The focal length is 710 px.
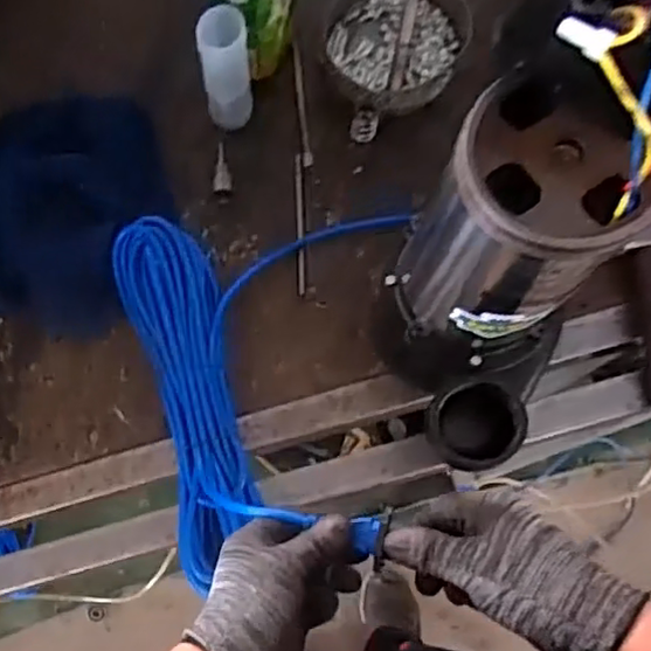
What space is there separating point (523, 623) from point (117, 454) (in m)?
0.408

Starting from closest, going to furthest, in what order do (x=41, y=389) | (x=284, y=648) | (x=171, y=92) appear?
(x=284, y=648)
(x=41, y=389)
(x=171, y=92)

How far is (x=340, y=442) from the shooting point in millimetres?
1459

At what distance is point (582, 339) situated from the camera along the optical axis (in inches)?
30.00

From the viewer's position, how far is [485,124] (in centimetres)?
48.4

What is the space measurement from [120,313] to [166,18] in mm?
337

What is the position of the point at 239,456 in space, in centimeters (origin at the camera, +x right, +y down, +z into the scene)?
(-8.1, 12.2, 65.1)

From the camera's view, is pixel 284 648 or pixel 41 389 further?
pixel 41 389

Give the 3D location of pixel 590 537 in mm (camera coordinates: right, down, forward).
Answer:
(482, 405, 1406)

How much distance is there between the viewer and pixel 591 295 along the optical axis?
0.769m

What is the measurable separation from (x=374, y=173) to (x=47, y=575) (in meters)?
0.528

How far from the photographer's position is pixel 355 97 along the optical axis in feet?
2.640

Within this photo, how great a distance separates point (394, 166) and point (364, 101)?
0.231ft

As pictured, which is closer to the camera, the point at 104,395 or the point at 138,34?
the point at 104,395

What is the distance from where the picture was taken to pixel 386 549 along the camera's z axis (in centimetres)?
47.5

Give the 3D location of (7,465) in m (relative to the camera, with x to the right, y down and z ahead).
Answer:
(-0.315, 0.136, 0.653)

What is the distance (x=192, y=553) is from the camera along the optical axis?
1.996 ft

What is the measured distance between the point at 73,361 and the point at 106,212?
0.511ft

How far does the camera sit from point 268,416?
27.50 inches

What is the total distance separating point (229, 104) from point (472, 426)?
393 millimetres

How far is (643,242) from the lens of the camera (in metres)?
0.767

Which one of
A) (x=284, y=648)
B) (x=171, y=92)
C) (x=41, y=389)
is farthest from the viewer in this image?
(x=171, y=92)

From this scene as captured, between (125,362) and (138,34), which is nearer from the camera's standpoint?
(125,362)
